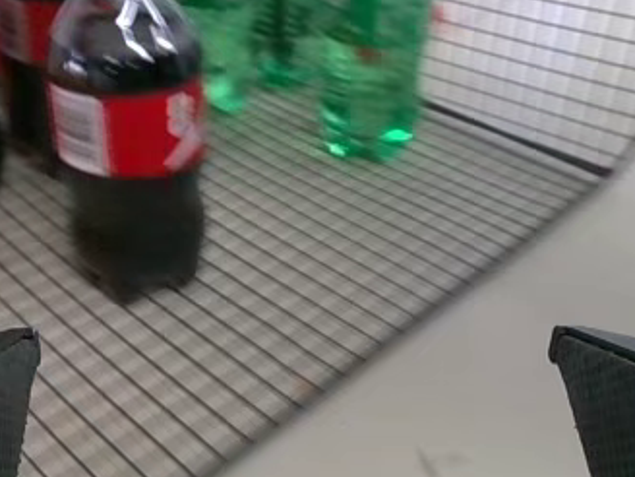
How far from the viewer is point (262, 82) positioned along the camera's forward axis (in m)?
0.526

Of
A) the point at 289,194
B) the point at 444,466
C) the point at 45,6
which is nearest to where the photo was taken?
the point at 444,466

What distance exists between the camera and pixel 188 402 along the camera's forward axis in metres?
0.276

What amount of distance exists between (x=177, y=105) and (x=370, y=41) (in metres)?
0.158

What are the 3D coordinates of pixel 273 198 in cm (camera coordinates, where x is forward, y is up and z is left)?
(40.7, 2.1, 2.4)

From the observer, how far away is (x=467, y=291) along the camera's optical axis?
0.349m

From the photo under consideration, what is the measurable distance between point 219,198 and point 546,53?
0.334m

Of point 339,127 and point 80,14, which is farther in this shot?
point 339,127

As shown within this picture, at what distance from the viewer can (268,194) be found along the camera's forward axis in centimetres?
41.1

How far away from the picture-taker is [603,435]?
97mm

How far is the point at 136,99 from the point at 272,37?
250mm

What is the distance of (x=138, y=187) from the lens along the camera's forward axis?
287mm

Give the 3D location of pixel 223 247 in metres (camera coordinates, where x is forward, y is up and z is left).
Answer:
(0.364, -0.005, 0.046)

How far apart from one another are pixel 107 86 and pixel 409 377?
0.157 m

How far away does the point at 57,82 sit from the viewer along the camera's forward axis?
0.272 metres

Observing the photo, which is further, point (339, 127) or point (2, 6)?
point (339, 127)

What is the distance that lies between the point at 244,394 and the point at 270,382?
0.45 inches

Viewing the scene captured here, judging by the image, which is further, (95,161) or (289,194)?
(289,194)

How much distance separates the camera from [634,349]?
0.093 m

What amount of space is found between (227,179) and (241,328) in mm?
128

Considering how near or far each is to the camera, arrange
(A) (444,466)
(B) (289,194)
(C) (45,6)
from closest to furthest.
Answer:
1. (A) (444,466)
2. (C) (45,6)
3. (B) (289,194)

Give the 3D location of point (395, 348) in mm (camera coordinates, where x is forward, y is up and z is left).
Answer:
(312, -45, -31)

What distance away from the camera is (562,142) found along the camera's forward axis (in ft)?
1.594
